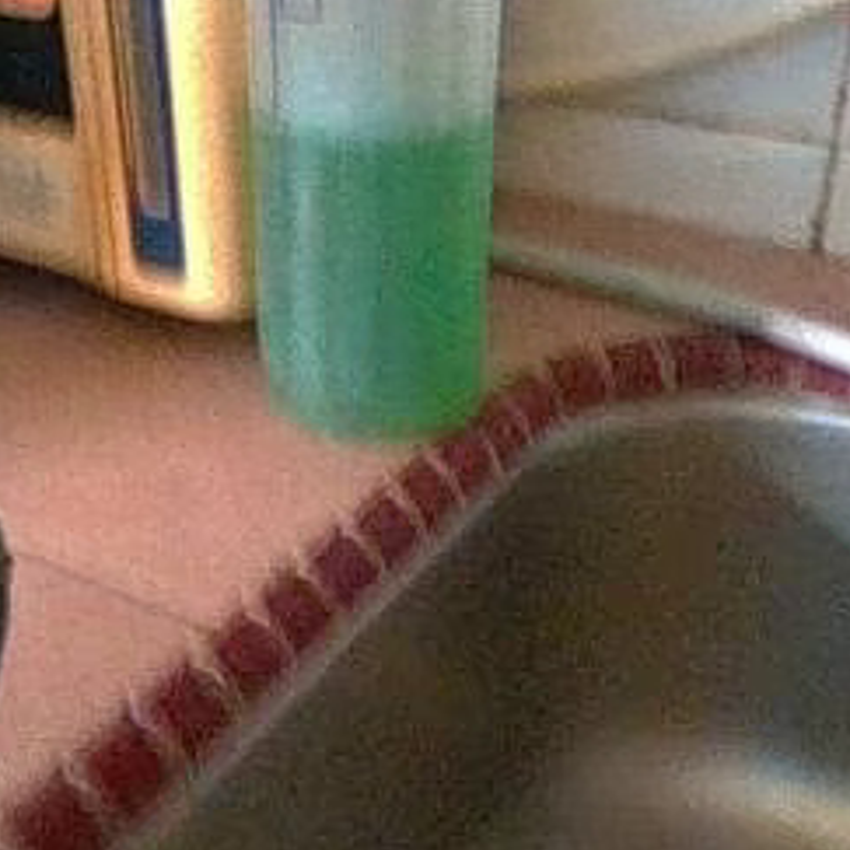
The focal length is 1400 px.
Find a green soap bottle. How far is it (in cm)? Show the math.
Location: (383, 50)
Edges: (250, 36), (498, 36)
Apparent size = 498 - 250 = 248 px
Real size: about 5.7 cm
Depth = focal length * real size / apparent size = 1400 * 5.7 / 248 = 32.2 cm
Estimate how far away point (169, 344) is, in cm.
41.0
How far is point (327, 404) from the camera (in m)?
0.36
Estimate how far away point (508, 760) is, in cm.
41.4
